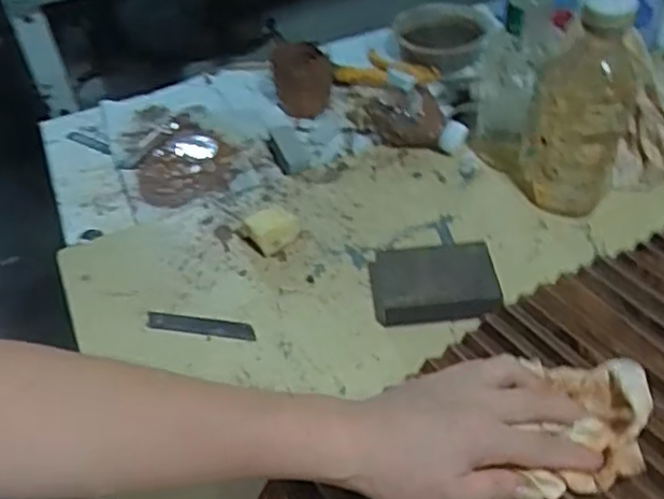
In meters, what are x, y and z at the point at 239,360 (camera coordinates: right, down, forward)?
(-0.076, 0.091, 0.579)

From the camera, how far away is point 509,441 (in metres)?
0.406

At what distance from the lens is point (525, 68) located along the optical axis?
63.5cm

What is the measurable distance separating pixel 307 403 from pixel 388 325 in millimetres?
200

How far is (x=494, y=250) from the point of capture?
25.73 inches

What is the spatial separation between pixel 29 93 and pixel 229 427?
1.679 metres

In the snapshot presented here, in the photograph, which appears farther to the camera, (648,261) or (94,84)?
(94,84)

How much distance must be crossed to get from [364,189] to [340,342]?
0.646ft

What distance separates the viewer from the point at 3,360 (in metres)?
0.347

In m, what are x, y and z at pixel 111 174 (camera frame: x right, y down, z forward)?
(-0.249, -0.084, 0.797)

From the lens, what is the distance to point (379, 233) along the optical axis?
0.668 m

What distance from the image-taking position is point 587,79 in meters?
0.574

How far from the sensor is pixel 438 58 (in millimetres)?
887

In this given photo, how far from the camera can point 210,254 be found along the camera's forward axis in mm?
666

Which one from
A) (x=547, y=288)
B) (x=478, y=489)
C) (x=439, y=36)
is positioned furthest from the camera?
(x=439, y=36)

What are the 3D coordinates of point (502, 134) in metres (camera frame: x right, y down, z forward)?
(0.174, -0.117, 0.722)

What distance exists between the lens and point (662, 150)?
66.6 centimetres

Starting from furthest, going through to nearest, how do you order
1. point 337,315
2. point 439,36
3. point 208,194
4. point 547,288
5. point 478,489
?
point 439,36
point 208,194
point 337,315
point 547,288
point 478,489

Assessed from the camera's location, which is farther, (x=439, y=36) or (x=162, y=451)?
(x=439, y=36)

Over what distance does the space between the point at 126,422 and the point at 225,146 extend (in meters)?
0.497

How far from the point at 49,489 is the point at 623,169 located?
58.1cm

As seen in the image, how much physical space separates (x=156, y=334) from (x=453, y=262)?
10.35 inches

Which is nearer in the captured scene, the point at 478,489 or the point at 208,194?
the point at 478,489
